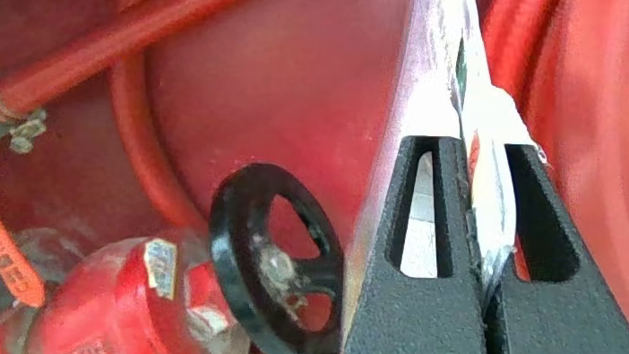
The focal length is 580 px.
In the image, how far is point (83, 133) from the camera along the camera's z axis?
43.0 cm

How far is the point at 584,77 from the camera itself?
0.217 m

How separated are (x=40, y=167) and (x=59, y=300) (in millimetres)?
136

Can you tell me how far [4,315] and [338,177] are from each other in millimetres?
218

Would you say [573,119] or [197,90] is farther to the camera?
[197,90]

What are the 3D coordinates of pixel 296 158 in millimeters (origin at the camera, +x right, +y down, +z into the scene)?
(-11, -13, 395)

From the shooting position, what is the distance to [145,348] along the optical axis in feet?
1.062

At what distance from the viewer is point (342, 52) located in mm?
357

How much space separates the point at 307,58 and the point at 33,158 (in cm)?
22.0

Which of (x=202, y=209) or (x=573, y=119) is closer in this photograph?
(x=573, y=119)

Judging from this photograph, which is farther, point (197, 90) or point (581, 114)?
point (197, 90)

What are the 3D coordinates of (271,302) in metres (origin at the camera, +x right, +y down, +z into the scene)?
(-0.019, 0.059, 0.289)

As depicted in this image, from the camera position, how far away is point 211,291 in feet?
1.092

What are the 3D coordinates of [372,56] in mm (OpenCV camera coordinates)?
(36, -75, 352)

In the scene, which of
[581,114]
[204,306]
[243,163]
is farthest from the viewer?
[243,163]

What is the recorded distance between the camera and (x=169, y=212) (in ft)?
1.335

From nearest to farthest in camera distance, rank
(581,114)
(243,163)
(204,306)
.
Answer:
(581,114), (204,306), (243,163)

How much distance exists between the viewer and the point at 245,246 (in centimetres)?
28.8

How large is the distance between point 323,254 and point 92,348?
0.129 meters

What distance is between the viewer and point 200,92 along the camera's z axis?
1.290 feet

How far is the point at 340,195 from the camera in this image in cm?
39.8

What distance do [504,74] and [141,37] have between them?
0.603 feet

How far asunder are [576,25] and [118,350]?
27.6 cm
